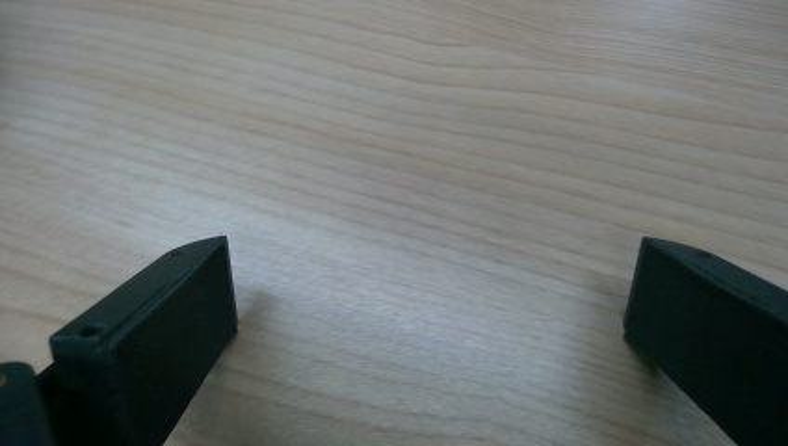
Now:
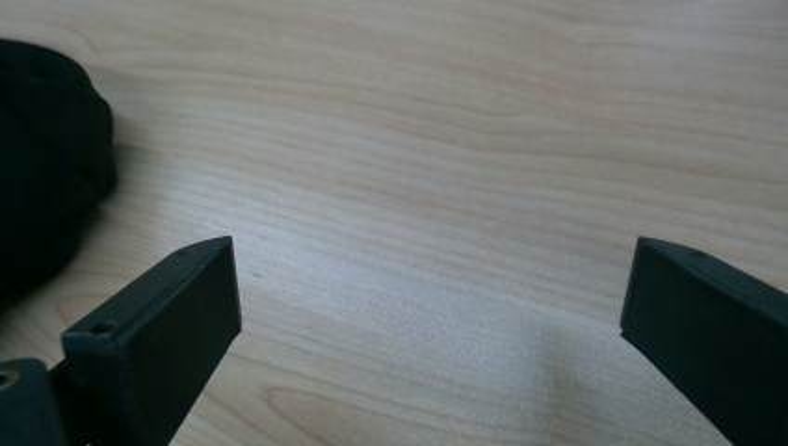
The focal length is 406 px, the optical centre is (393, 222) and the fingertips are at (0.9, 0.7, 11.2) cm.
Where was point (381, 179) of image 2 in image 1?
[296, 111]
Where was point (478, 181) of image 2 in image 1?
[416, 116]
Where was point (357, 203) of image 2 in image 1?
[264, 138]
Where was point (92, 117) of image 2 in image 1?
out of view
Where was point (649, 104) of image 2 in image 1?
[615, 41]
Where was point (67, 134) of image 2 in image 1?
out of view
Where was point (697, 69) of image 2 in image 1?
[667, 8]
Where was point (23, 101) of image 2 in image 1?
out of view
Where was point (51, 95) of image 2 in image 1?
out of view
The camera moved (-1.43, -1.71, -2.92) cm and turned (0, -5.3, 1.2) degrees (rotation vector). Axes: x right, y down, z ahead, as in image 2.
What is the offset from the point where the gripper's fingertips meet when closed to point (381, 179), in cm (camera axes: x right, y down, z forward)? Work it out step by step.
Same point in image 1: (296, 111)
Lens distortion: small
Without the rotation = (296, 111) rotated by (0, 5.3, -1.2) degrees = (333, 115)
Disparity in y = 115 - 179 = -64 px
Pixels from centre = 115 - 222 = -107 px
Depth = (focal length × move down - pixels from centre × move ahead) / disparity = (406 × (-1.71) - (-107) × (-2.92)) / (-64) = (-694.26 - 312.44) / (-64) = -1006.7 / (-64) = 15.7 cm
Right of the camera = (x - centre x) × depth / focal length = (381 - 393) × 15.7 / 406 = -0.5 cm
Down from the camera = (y - centre y) × depth / focal length = (179 - 222) × 15.7 / 406 = -1.7 cm
From the fingertips = (right, down, depth) - fingertips = (-0.5, -1.7, 15.7) - (0.9, 0.7, 11.2) = (-1.4, -2.4, 4.5) cm
Is that point where the fingertips would close? no
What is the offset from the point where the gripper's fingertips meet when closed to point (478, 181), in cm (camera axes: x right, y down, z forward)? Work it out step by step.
Same point in image 1: (416, 116)
Lens distortion: small
Without the rotation = (416, 116) rotated by (0, 5.3, -1.2) degrees = (452, 114)
Disparity in y = 114 - 181 = -67 px
Pixels from centre = 114 - 222 = -108 px
Depth = (focal length × move down - pixels from centre × move ahead) / disparity = (406 × (-1.71) - (-108) × (-2.92)) / (-67) = (-694.26 - 315.36) / (-67) = -1009.62 / (-67) = 15.1 cm
Right of the camera = (x - centre x) × depth / focal length = (478 - 393) × 15.1 / 406 = 3.2 cm
Down from the camera = (y - centre y) × depth / focal length = (181 - 222) × 15.1 / 406 = -1.5 cm
From the fingertips = (right, down, depth) - fingertips = (3.2, -1.5, 15.1) - (0.9, 0.7, 11.2) = (2.3, -2.2, 3.9) cm
Is that point where the fingertips would close? no
